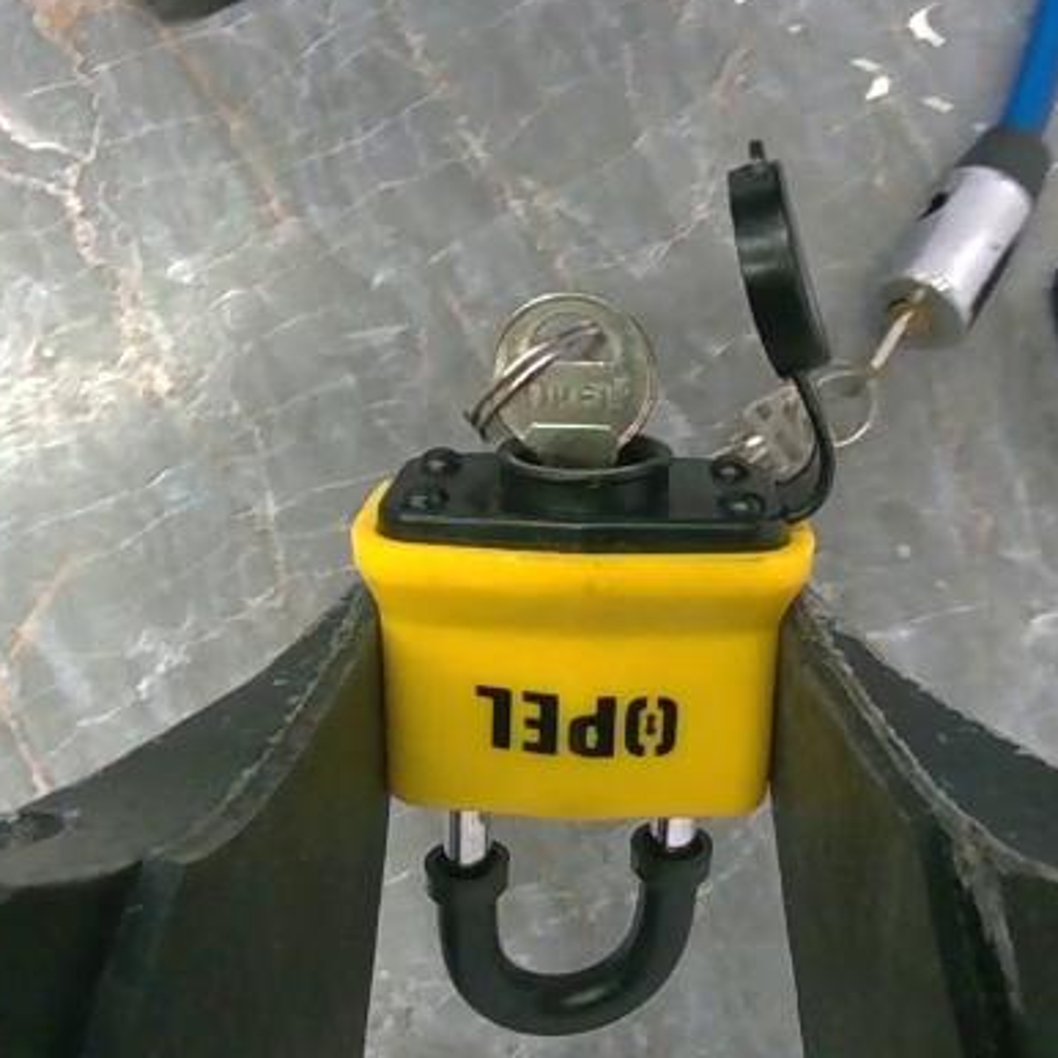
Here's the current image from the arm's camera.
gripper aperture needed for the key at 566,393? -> About 1.9 cm.
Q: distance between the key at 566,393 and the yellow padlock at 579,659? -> About 2.9 cm.
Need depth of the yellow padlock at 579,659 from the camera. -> About 12.5 cm.
